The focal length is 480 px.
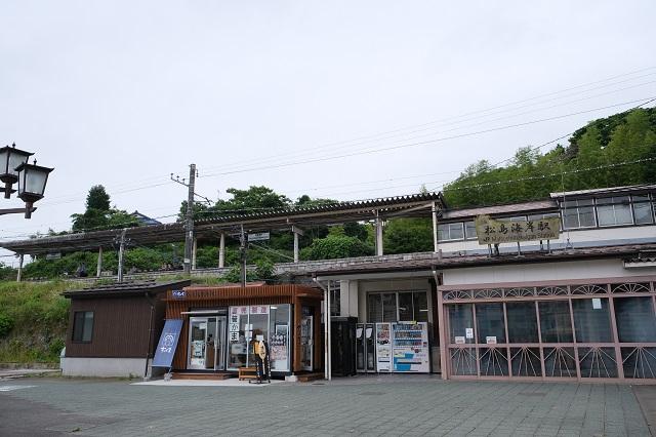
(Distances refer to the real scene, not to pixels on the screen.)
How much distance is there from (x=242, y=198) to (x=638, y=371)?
121 feet

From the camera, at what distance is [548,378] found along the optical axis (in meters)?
12.6

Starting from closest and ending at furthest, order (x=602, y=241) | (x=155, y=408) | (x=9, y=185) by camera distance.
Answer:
1. (x=9, y=185)
2. (x=155, y=408)
3. (x=602, y=241)

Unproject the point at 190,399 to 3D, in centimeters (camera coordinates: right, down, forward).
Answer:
(-330, 432, 1147)

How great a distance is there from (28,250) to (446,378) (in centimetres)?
3652

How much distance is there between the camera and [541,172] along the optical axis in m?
30.1

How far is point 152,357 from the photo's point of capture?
17234 millimetres

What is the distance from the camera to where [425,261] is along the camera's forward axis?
583 inches

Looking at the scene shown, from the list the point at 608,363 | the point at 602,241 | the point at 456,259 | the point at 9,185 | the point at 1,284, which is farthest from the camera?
the point at 1,284

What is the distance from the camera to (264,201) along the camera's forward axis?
143 feet

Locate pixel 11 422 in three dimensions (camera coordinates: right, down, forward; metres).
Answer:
(-5.72, 3.68, 8.67)

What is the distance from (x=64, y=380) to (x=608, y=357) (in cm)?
1764

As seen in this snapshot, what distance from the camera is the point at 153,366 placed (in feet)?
55.9

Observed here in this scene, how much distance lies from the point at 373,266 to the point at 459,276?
271cm

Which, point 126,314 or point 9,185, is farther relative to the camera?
point 126,314

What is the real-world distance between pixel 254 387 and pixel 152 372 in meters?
5.18

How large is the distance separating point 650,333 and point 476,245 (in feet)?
40.6

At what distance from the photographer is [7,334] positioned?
23109 mm

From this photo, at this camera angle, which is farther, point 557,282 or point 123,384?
point 123,384

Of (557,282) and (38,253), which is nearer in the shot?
(557,282)

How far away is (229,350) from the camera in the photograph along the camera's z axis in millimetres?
16469

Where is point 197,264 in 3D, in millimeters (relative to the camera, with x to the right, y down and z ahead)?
(-10113, 3530, 37125)

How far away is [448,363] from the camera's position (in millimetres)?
13922
